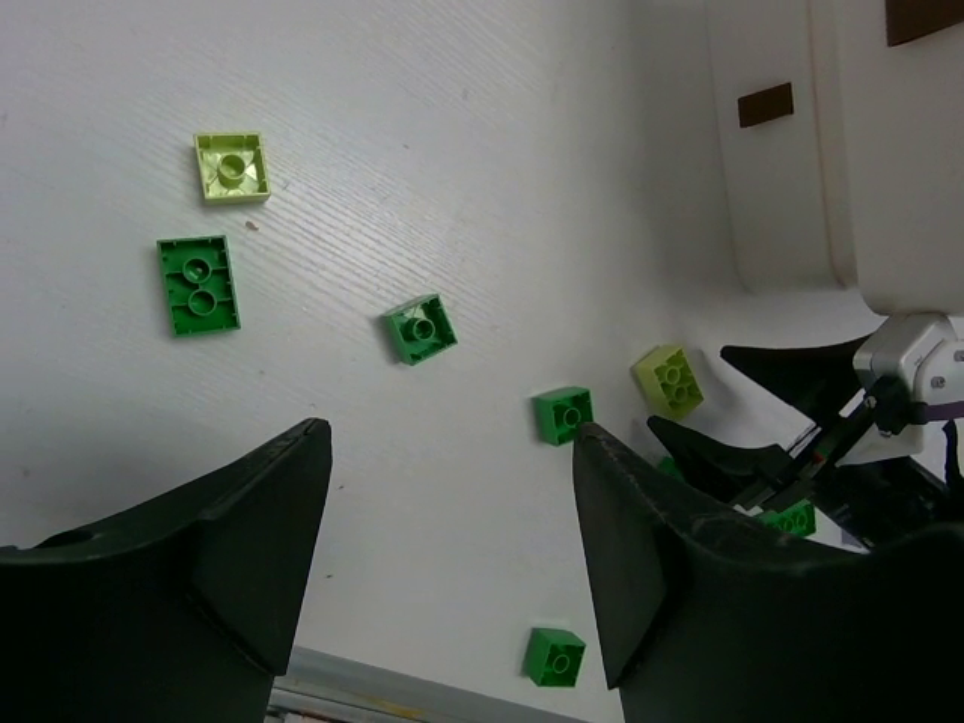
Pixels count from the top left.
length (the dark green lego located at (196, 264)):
5 centimetres
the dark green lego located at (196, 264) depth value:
29 centimetres
